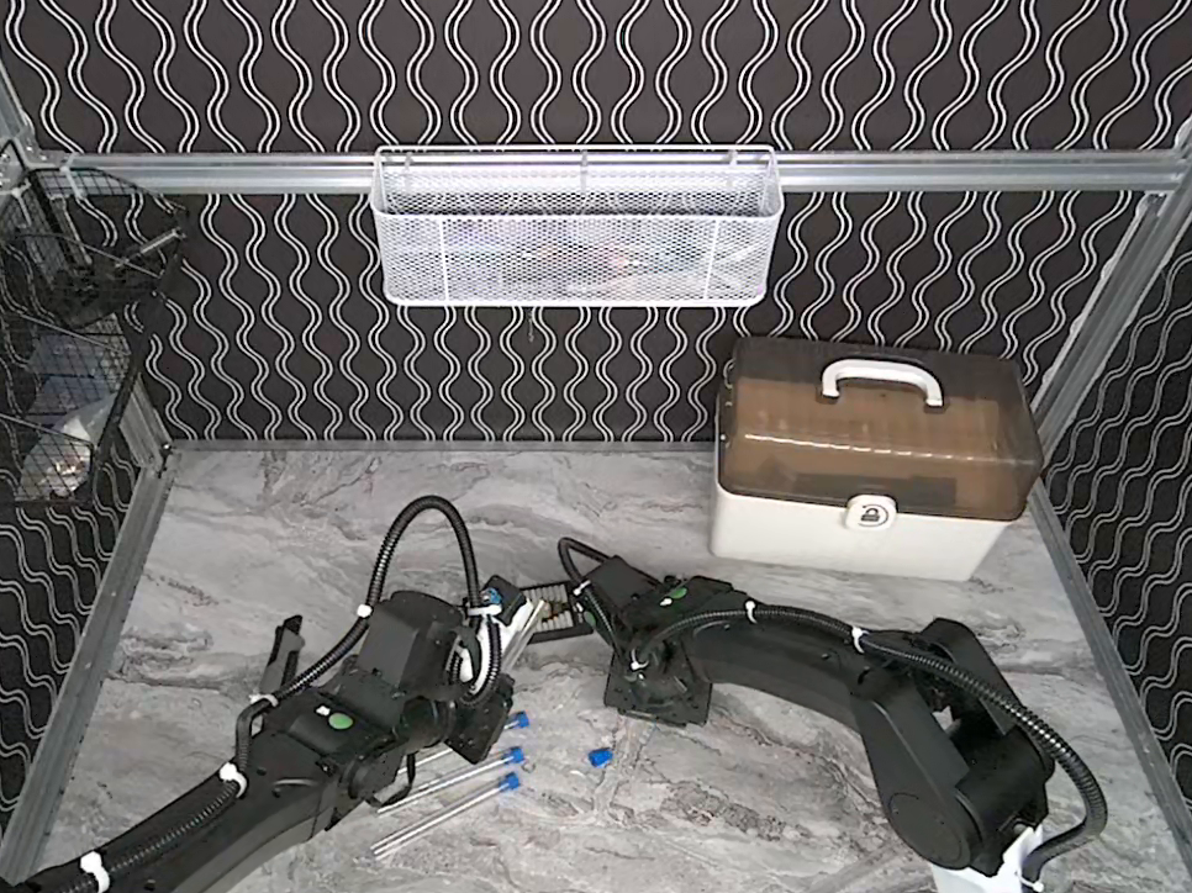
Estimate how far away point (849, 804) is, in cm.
92.5
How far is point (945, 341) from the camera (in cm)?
115.1
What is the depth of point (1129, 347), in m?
1.071
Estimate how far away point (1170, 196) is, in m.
0.958
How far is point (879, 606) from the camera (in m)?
1.077
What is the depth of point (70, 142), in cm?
94.4
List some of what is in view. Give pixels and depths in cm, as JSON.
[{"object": "white box brown lid", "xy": [831, 456], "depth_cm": 93.8}]
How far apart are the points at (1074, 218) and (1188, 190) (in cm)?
10.4
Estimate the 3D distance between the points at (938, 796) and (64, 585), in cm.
95.4
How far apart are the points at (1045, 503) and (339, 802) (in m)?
1.060
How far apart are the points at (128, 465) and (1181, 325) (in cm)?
126.9
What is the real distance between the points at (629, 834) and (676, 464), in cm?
51.0
